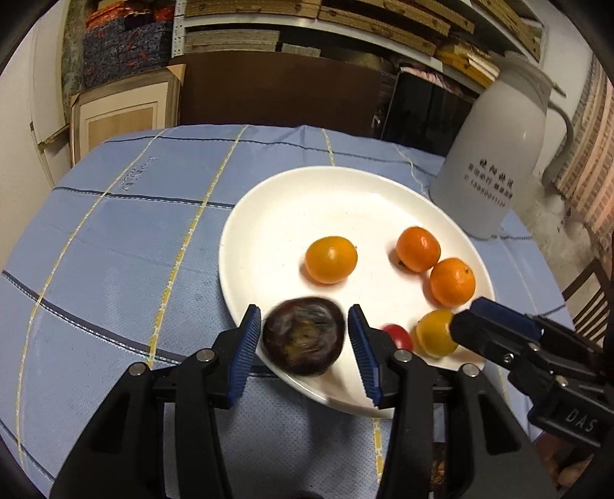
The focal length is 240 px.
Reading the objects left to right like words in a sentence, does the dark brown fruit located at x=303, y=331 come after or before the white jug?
before
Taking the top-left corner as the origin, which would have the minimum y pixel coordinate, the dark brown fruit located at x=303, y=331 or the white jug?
the white jug
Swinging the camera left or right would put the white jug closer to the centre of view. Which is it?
right
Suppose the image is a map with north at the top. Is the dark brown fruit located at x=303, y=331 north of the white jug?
no
